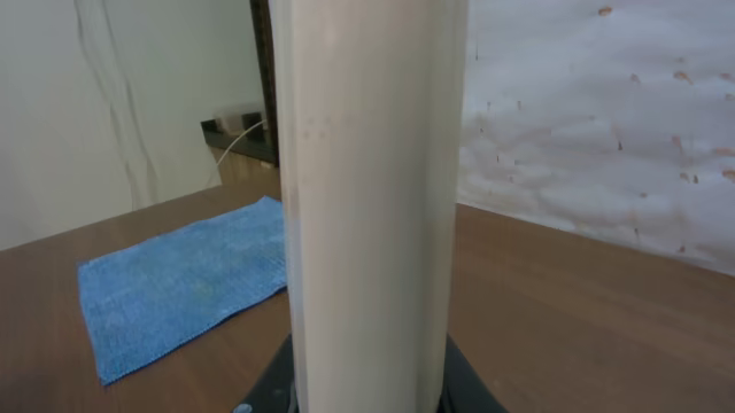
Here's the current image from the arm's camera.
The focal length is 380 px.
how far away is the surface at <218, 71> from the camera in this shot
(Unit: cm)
153.9 centimeters.
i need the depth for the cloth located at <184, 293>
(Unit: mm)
434 millimeters.
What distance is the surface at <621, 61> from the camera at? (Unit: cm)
37.2 centimeters.
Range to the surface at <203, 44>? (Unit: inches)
58.4 inches.
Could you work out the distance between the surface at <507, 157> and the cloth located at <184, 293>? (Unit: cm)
43.7 centimeters.
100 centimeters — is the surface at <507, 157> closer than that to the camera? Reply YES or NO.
YES.
